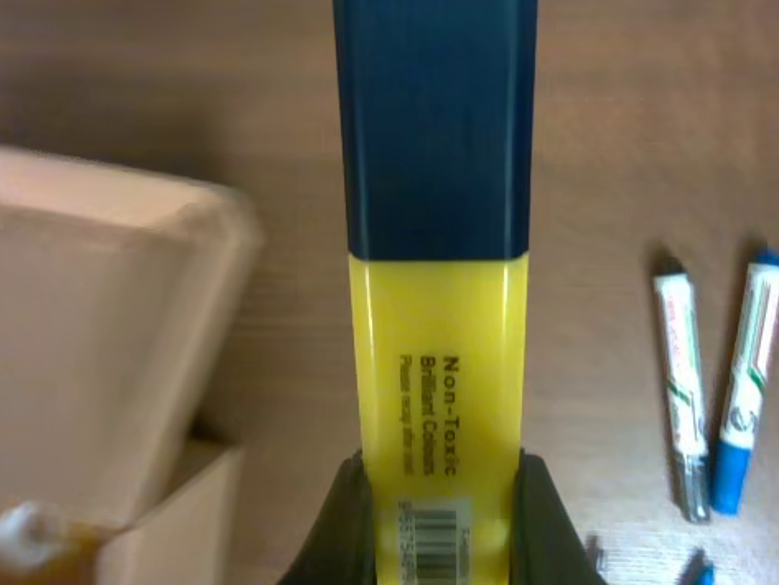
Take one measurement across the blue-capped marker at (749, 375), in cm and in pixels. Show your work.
Real size ≈ 14.1 cm
Edges: (726, 514), (771, 250)
Apparent size = sqrt((771 - 726)^2 + (514 - 250)^2) = 268 px
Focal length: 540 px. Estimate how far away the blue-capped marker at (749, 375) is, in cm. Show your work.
Distance from the camera = focal length * real size / apparent size = 540 * 14.1 / 268 = 28.4 cm
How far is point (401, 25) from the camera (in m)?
0.061
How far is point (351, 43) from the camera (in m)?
0.062
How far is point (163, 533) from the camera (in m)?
0.230
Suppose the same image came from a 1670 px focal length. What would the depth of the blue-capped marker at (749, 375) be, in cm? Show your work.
Distance from the camera = focal length * real size / apparent size = 1670 * 14.1 / 268 = 87.9 cm
